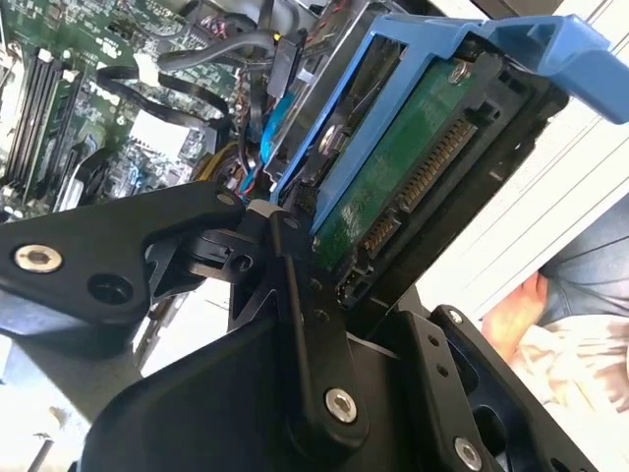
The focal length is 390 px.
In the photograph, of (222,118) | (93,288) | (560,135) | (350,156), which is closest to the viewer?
(93,288)

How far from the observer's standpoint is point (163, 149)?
0.361m

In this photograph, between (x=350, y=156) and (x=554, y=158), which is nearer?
(x=350, y=156)

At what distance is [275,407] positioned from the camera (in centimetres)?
6.7

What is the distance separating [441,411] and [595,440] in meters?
0.759

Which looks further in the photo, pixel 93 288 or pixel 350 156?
pixel 350 156

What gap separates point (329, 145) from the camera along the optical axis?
0.524ft

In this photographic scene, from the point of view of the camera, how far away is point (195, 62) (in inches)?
6.58

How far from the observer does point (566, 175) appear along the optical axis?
16.17 inches

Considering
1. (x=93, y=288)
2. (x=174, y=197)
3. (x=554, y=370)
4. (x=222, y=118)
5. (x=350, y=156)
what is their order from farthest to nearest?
1. (x=554, y=370)
2. (x=222, y=118)
3. (x=350, y=156)
4. (x=174, y=197)
5. (x=93, y=288)

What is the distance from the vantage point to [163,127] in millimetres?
348

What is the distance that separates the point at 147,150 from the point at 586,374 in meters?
0.752

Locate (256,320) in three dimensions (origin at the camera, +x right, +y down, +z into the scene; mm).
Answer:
(-12, 18, 84)

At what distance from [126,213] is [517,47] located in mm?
92

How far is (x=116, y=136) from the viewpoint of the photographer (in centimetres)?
35.9

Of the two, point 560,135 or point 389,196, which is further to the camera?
point 560,135

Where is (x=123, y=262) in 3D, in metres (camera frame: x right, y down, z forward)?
(-0.035, 0.005, 0.072)

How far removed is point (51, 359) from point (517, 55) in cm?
10.7

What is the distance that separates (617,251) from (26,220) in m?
0.826

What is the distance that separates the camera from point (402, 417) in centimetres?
7.8

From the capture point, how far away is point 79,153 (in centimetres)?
36.1

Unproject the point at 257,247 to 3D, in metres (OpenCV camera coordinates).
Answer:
(-0.016, 0.003, 0.106)
